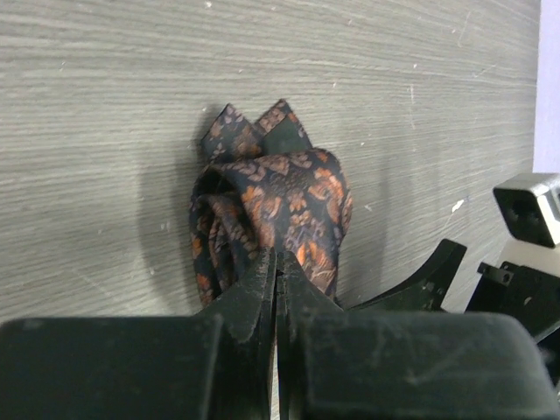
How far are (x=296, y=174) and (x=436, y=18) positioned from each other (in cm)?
27.3

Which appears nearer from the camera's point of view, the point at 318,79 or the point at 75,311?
the point at 75,311

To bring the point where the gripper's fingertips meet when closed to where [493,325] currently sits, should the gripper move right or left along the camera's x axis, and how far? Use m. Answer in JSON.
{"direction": "right", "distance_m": 0.021}

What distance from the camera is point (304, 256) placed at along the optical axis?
0.560 feet

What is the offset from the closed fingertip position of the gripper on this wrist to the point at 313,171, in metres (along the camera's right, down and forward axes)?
(0.018, -0.037, 0.028)

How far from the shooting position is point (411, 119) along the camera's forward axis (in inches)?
13.05

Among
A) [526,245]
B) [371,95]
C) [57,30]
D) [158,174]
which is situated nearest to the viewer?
[57,30]

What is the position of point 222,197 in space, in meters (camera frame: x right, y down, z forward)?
(-0.025, -0.006, 0.165)

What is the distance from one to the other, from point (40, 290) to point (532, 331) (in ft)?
0.729

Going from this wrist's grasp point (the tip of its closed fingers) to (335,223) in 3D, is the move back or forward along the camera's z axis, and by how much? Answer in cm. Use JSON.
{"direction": "forward", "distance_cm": 3.5}

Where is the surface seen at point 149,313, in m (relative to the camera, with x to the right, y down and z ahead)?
(-0.064, 0.050, 0.183)

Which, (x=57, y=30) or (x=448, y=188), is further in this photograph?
(x=448, y=188)

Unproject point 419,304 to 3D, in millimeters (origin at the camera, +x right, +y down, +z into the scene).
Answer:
(101, 69, 272)

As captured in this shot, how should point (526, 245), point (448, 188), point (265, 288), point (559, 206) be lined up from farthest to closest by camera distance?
1. point (448, 188)
2. point (526, 245)
3. point (559, 206)
4. point (265, 288)

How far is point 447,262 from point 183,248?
189 millimetres

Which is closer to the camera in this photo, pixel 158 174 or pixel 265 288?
pixel 265 288

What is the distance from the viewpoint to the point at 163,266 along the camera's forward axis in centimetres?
18.6

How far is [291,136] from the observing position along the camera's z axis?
223 mm

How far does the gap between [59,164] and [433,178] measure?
0.322 metres

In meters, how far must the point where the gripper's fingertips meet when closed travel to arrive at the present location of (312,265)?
0.032

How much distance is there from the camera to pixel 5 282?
0.143 m

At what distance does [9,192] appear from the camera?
5.56 inches

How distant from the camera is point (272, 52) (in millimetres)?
221

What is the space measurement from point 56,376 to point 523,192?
0.258 meters

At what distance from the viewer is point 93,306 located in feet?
0.541

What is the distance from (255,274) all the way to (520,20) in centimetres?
57.6

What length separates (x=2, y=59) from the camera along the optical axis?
0.448 feet
